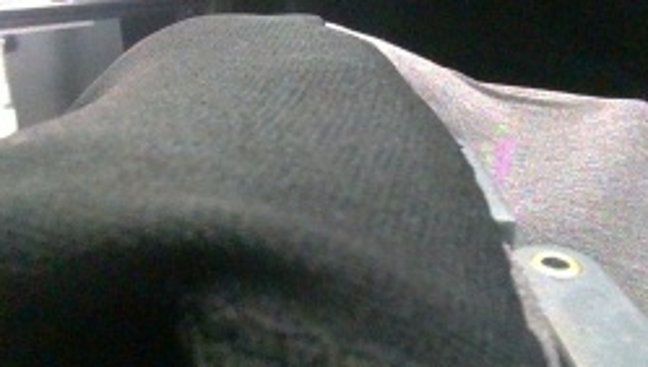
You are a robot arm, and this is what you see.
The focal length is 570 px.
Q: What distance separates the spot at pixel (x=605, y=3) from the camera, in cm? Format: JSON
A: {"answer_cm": 108.8}
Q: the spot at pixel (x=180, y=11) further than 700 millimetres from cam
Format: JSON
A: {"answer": true}
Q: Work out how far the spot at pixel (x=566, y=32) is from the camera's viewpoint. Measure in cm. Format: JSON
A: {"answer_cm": 114.9}
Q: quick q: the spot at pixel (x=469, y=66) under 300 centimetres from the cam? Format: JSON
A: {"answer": true}
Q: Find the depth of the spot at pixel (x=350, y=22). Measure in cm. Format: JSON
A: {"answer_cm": 145.7}
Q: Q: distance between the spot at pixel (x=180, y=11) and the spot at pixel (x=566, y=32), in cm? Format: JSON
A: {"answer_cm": 99.5}
